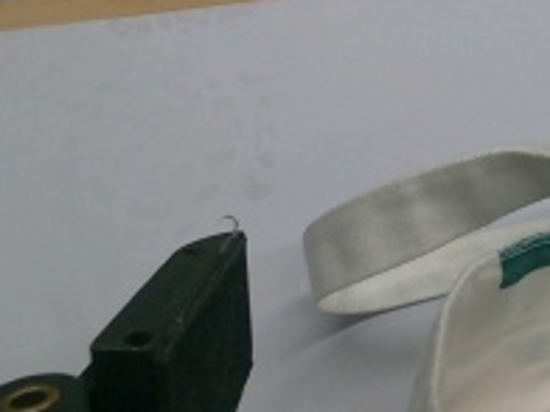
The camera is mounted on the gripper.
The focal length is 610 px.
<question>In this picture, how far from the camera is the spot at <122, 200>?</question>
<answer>276 mm</answer>
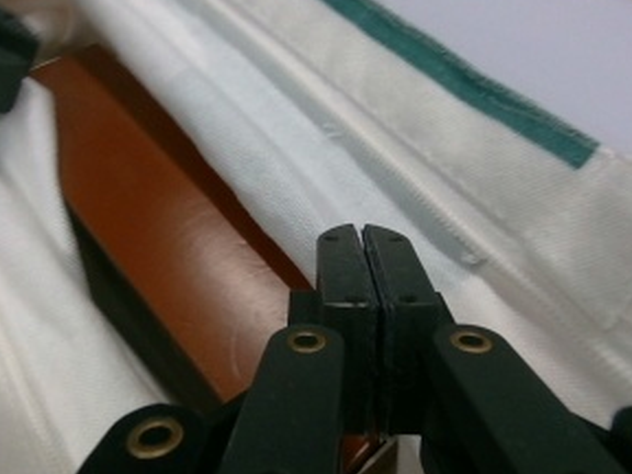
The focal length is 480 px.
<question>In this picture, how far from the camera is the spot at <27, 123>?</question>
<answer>174 mm</answer>
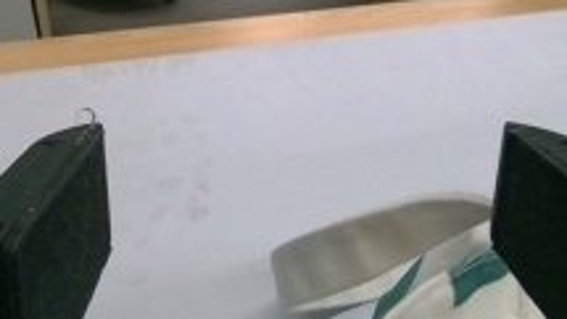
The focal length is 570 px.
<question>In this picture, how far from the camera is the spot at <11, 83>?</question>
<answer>409 mm</answer>
